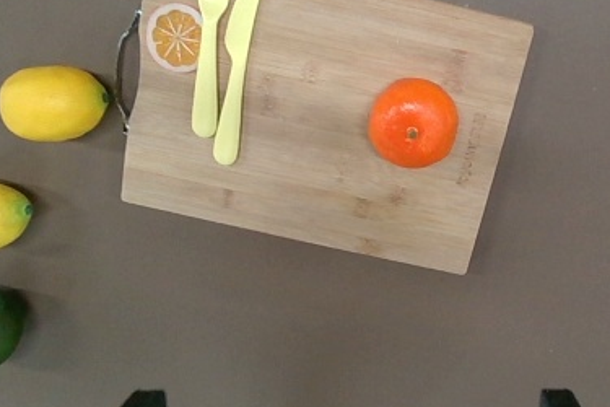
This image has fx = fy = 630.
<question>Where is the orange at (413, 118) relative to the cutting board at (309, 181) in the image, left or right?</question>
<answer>Right.</answer>
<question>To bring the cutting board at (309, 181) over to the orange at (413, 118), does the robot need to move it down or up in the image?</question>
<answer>Up.</answer>
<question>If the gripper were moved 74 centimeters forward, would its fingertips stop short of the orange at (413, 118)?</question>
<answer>No.</answer>
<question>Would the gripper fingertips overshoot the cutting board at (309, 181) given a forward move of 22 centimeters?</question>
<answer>No.</answer>
